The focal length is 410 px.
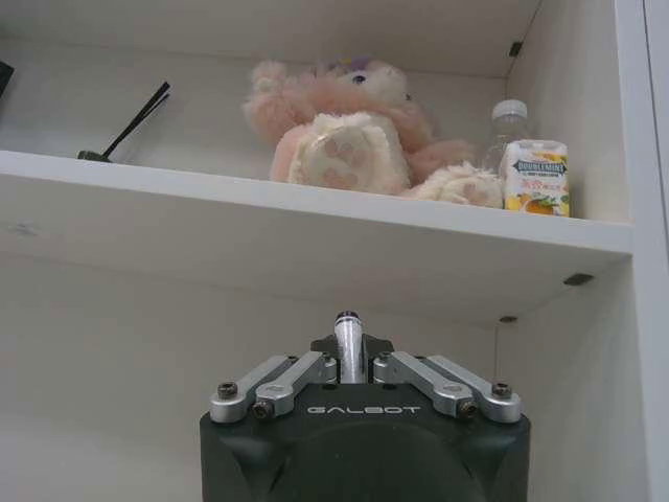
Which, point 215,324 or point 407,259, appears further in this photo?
point 215,324

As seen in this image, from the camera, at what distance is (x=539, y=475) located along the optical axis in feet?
0.95

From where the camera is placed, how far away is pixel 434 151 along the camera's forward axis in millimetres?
399

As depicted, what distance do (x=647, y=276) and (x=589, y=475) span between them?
0.12 metres

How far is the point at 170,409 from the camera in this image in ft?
1.42

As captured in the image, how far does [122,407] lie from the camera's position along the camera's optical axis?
1.432 ft

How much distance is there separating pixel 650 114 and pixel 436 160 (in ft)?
0.57

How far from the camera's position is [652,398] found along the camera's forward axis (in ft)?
0.64

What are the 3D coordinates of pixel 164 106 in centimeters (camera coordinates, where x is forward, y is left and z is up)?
(57.4, 23.2, 20.9)

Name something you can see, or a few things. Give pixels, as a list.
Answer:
- thin pen [347,337]

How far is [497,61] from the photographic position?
1.706 feet

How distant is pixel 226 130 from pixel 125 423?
37.5 cm

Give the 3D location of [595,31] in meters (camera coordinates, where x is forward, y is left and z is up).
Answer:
(0.302, -0.198, 0.166)

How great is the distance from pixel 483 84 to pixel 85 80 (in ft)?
1.86

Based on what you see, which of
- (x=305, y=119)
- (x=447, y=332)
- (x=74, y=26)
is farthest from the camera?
(x=74, y=26)

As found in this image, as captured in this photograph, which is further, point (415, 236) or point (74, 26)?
point (74, 26)

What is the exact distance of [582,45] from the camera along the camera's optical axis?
1.047 feet

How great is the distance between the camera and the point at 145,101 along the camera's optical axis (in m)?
0.58
